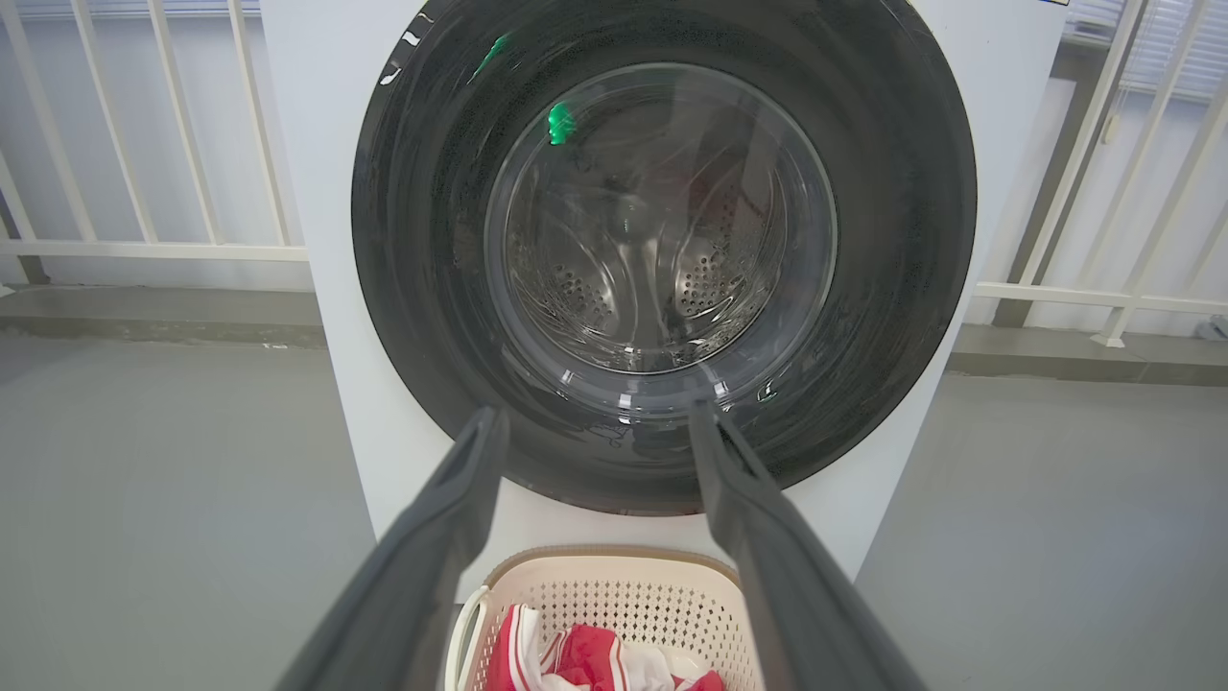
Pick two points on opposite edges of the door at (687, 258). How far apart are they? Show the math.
True size ≈ 45.4 cm
Opposite edges: (356, 258), (968, 258)
Apparent size = 968 − 356 = 612 px
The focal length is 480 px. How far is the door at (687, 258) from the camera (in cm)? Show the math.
Distance = focal length × true size ÷ apparent size = 480 × 45.4 ÷ 612 = 35.6 cm
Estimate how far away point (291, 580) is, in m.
0.611
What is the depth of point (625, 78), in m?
0.329
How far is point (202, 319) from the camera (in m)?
1.154
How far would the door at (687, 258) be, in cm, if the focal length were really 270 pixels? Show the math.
Distance = focal length × true size ÷ apparent size = 270 × 45.4 ÷ 612 = 20.0 cm
